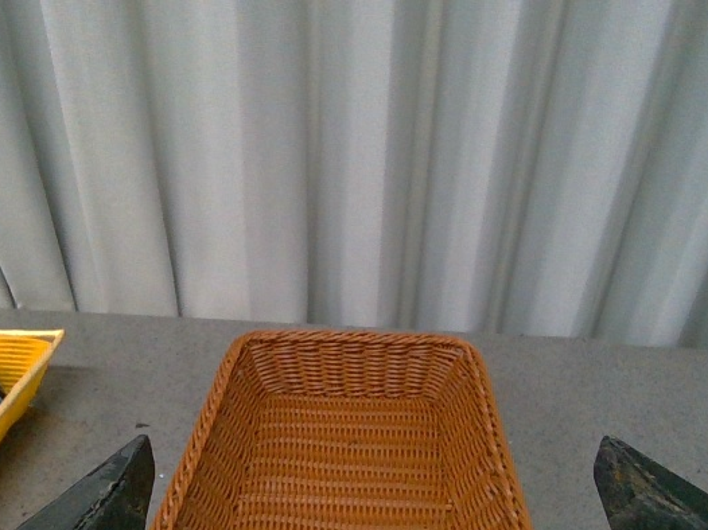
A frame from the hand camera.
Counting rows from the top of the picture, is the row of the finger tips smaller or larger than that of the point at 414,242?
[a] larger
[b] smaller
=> a
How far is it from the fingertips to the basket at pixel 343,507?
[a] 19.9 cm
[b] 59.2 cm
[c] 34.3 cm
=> c
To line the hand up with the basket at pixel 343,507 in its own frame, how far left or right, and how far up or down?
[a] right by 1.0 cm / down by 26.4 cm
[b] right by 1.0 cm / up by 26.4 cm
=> a
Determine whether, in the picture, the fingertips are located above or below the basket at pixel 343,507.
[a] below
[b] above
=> b
